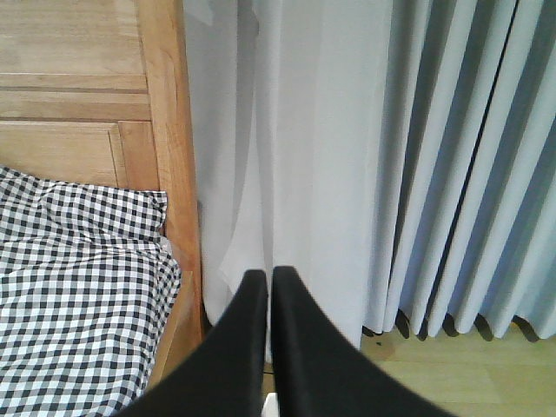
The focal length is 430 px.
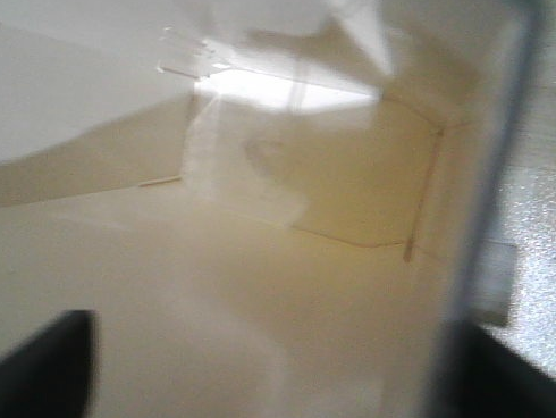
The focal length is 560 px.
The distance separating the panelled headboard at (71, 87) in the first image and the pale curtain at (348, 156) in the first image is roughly 22.6 inches.
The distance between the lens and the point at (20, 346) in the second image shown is 3.7 inches.
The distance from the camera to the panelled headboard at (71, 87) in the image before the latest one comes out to 31.8 inches.
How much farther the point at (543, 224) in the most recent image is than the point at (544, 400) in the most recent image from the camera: 31.3 inches.
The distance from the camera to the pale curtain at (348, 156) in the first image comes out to 37.3 inches.
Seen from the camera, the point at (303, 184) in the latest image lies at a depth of 22.6 inches.
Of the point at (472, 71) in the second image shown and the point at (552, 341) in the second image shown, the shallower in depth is the point at (472, 71) in the second image shown.
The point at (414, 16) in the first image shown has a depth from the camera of 35.4 inches.
